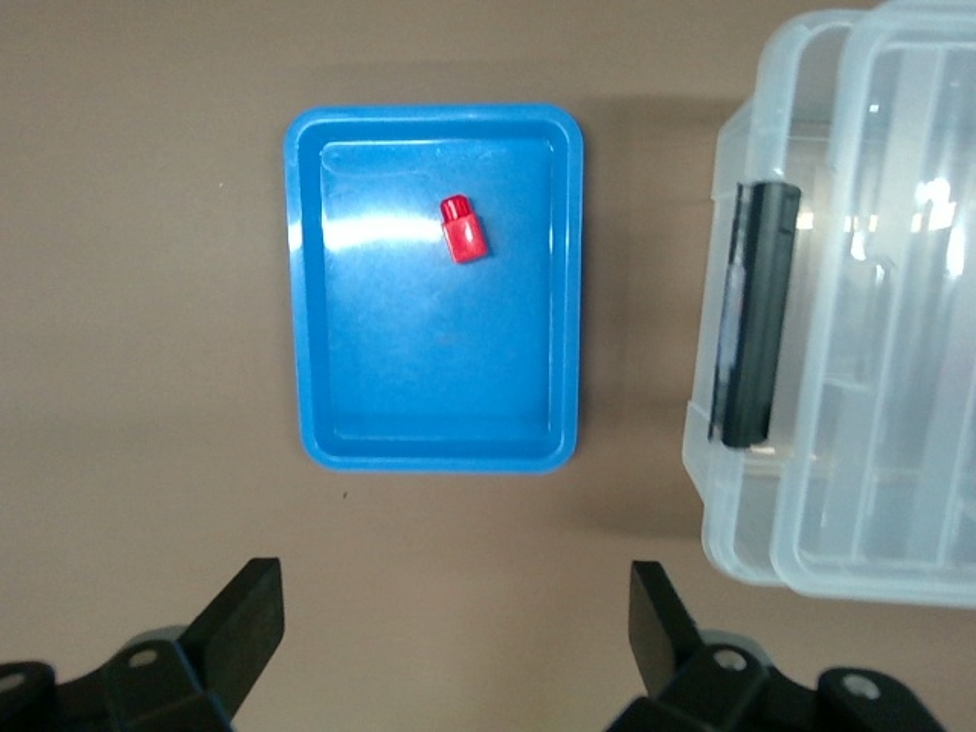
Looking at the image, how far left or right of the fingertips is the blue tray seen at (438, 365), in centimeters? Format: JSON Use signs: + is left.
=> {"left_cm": 4}
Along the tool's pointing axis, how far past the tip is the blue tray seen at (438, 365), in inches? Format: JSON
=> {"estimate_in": 16}
